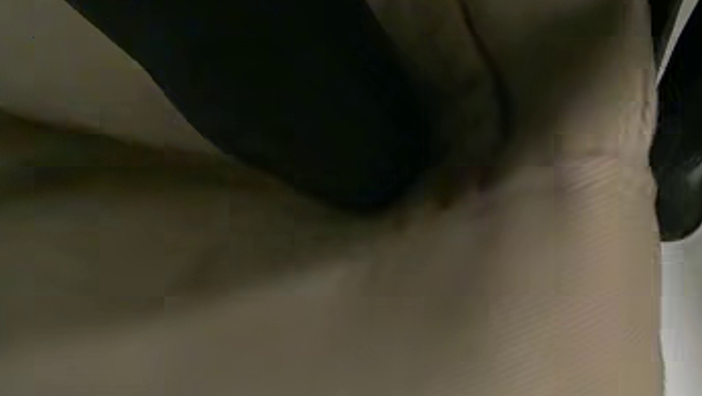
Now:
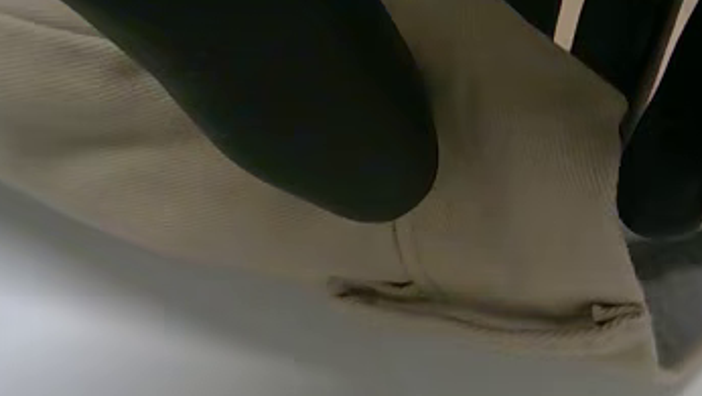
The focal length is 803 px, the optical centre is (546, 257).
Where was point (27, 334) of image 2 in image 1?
out of view
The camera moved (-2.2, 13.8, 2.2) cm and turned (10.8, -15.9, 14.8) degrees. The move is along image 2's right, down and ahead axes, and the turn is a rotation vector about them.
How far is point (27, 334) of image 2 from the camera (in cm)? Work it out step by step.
Match in image 1: out of view, so can't triangulate
Depth ≈ 14.5 cm
